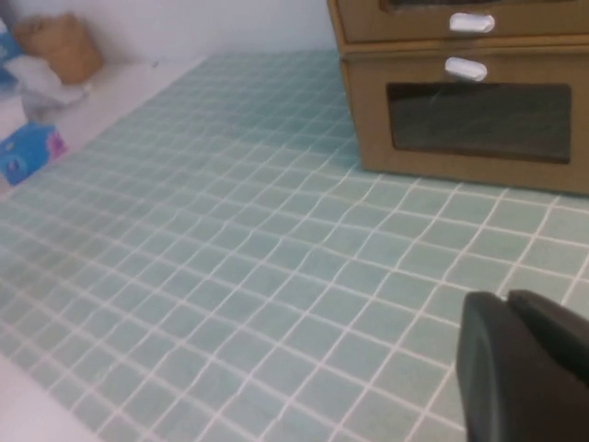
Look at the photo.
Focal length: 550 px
**Point to the blue packet.**
(28, 153)

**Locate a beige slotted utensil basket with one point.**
not in the image

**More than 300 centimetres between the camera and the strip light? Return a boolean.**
no strip light visible

